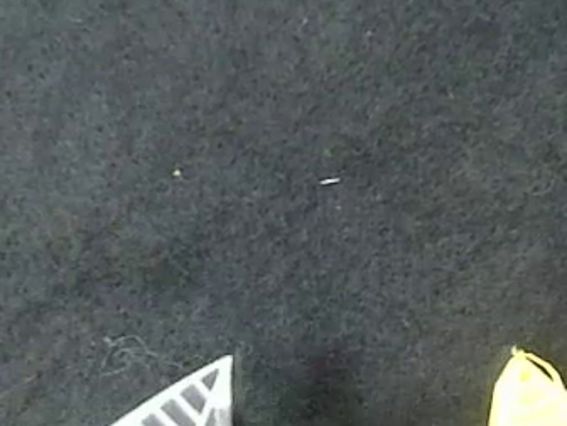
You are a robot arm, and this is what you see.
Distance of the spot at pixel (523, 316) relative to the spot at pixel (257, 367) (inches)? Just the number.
1.9

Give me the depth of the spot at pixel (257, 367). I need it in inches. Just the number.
5.5

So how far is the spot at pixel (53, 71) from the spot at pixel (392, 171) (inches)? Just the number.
2.5

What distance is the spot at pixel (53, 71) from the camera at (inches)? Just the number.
5.6

